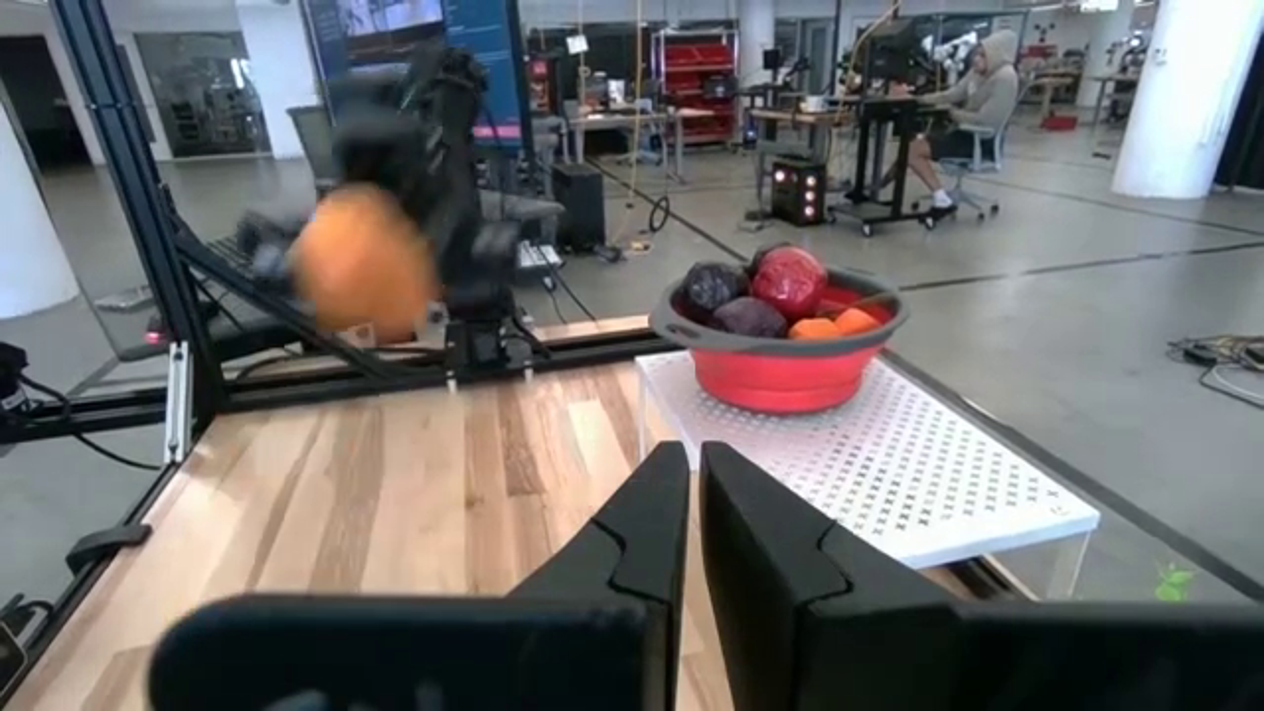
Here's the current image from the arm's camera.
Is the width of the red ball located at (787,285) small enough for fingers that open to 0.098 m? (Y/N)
Y
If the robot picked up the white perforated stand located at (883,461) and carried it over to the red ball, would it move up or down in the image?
up
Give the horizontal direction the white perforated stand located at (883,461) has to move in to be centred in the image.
left
